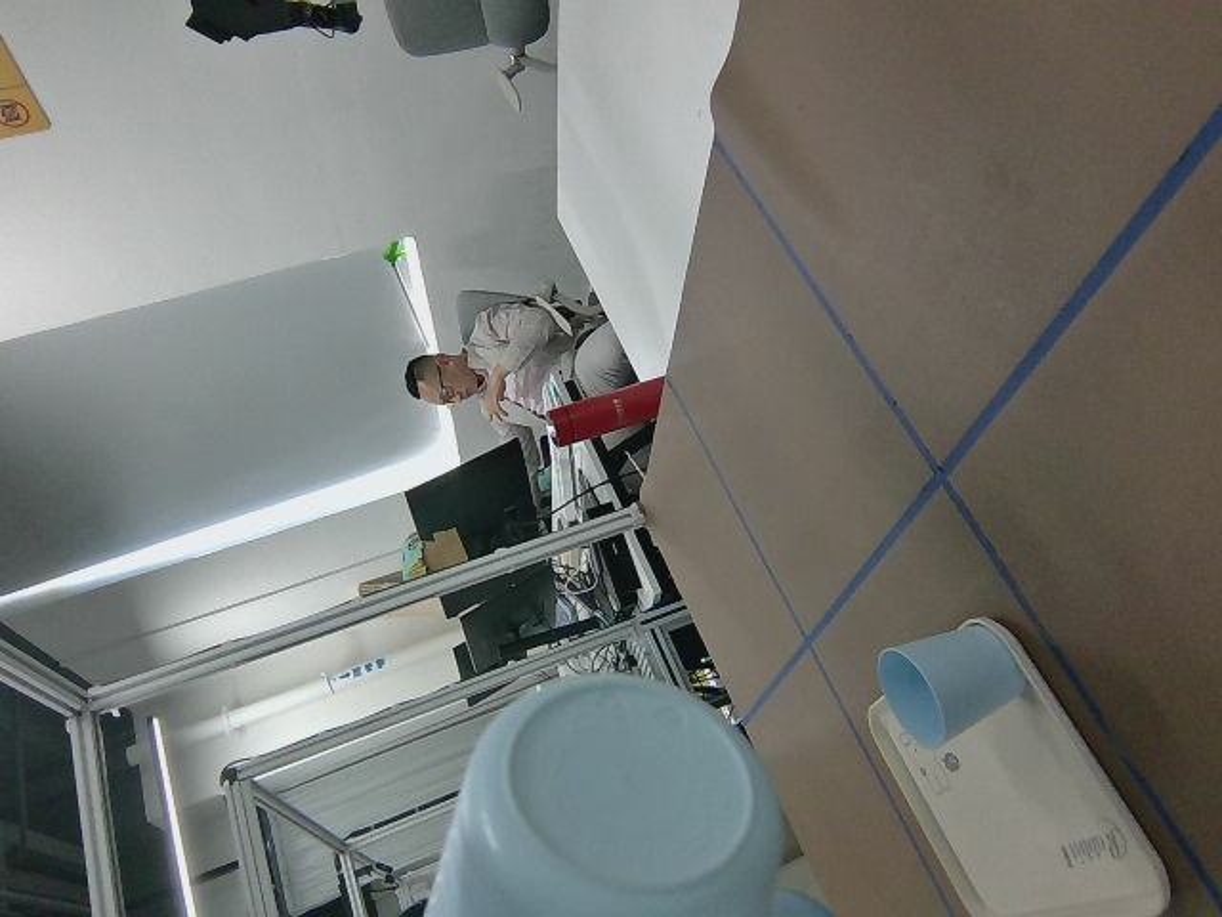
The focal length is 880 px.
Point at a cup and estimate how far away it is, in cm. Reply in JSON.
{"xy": [944, 682], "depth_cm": 62.8}
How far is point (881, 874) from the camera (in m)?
1.036
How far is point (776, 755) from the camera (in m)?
1.264
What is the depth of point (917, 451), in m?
0.697
